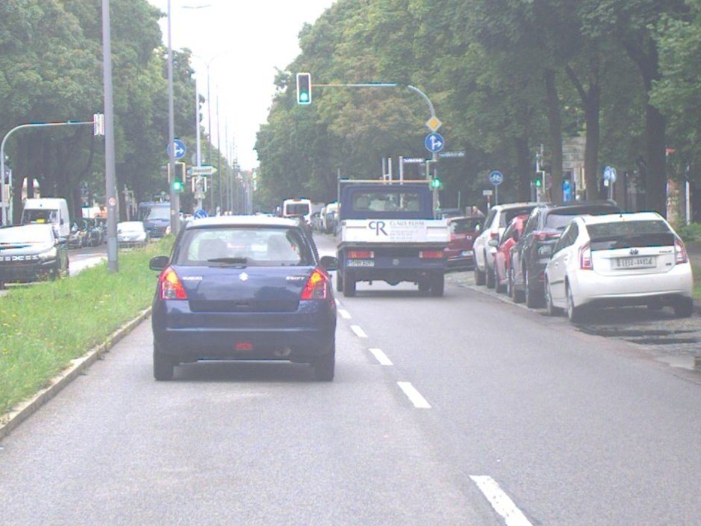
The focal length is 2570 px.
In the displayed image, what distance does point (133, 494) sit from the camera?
13943 millimetres

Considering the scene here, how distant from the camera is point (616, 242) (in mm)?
35996

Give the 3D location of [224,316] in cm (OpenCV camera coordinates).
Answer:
(-110, 47, 2246)

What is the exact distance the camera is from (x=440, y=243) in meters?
46.9

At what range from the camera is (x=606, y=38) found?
160 feet

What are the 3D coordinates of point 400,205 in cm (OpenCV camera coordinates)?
(98, -112, 5041)

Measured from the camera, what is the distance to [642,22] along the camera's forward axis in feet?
156

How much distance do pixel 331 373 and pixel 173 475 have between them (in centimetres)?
935

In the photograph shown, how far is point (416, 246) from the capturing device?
158 ft

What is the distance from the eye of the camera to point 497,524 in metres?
12.6

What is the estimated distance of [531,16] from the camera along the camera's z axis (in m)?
45.9

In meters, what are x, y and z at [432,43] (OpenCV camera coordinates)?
(2.25, -5.97, 70.50)

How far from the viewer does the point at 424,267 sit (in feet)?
162
